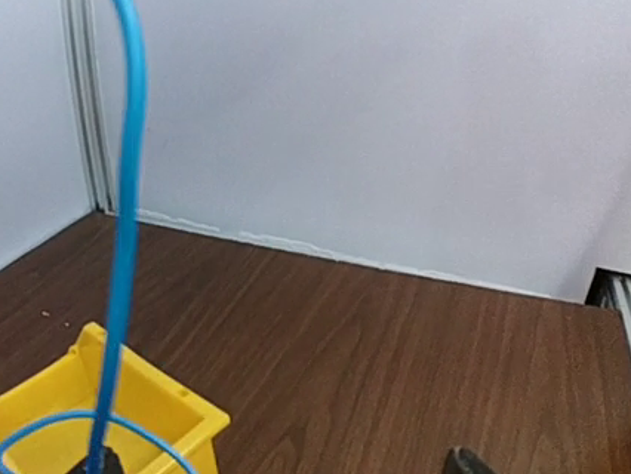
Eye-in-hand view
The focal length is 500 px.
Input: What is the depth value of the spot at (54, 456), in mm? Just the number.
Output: 308
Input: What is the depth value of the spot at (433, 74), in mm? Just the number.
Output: 499
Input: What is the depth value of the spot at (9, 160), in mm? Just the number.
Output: 556
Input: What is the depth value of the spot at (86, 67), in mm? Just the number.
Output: 630
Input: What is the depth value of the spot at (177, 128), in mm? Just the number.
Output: 638
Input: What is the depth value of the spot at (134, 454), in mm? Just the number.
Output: 321
